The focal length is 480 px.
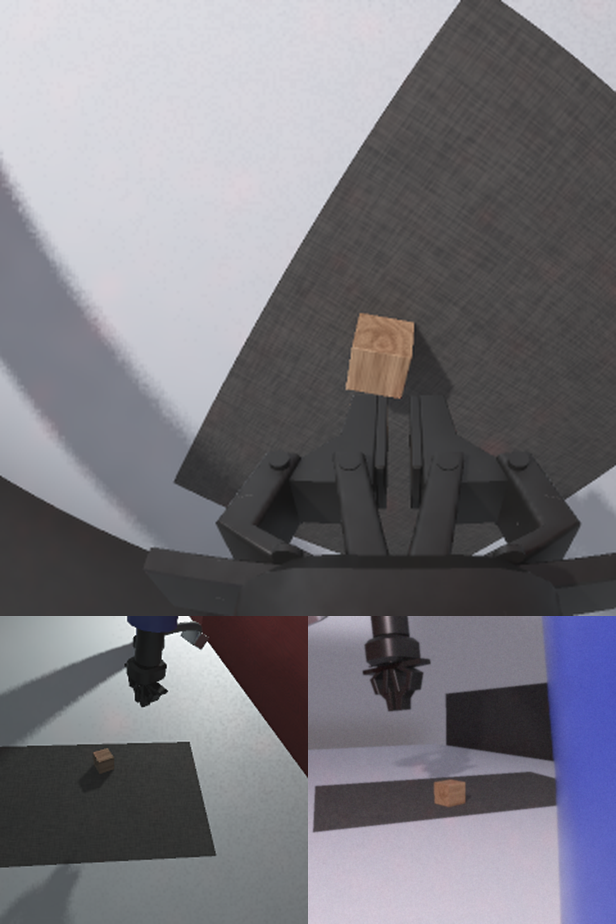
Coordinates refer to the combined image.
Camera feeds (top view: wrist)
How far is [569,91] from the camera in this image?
16.9cm

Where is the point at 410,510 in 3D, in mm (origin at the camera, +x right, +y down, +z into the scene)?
(79, 166, 363)

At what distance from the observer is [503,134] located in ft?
0.618

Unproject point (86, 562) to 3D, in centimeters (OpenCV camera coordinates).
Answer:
(-31.3, 33.6, 54.9)

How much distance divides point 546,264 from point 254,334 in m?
0.169

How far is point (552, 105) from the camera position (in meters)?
0.175

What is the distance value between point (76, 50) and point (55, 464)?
1.385 feet

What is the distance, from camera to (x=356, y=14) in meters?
0.175

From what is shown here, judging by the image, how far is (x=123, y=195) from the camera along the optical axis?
0.825 ft

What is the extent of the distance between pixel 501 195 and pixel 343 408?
6.63 inches

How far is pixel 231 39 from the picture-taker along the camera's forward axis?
192 millimetres

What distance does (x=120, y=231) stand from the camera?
10.47 inches

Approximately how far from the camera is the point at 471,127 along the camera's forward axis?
0.625 feet

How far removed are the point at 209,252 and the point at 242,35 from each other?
116 mm

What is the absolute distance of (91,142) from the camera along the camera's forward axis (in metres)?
0.237

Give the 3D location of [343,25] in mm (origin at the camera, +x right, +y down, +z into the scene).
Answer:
(11, -119, 178)
